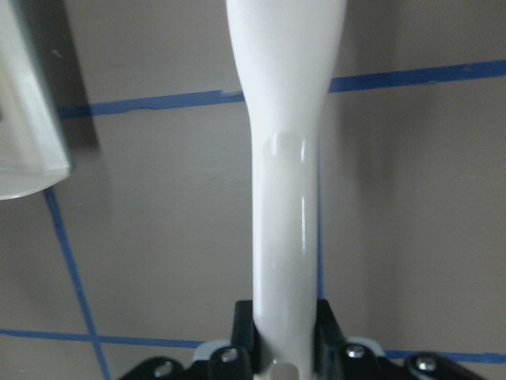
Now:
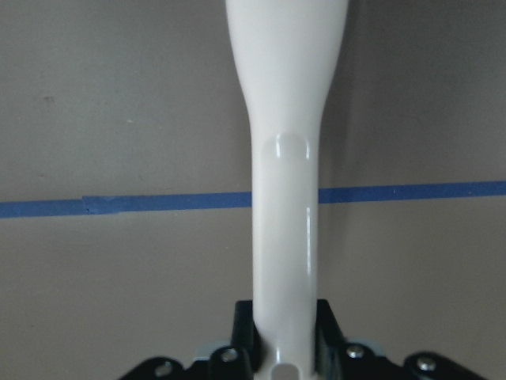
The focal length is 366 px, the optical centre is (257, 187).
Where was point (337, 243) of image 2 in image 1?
out of view
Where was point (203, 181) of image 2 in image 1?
out of view
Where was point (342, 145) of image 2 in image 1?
out of view
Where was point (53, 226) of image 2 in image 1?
[472, 368]
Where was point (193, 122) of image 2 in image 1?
out of view
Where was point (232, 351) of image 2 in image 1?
on the gripper
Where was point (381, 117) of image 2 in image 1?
out of view
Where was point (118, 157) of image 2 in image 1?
out of view
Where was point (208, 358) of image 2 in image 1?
on the gripper
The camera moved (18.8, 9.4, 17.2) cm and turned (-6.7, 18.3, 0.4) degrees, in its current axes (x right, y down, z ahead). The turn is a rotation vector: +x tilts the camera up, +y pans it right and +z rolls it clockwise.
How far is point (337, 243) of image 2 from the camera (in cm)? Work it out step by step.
Match in image 1: out of view, so can't triangulate
Depth: about 22.3 cm
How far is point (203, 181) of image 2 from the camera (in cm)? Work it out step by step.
Match in image 1: out of view, so can't triangulate
Depth: about 19.6 cm
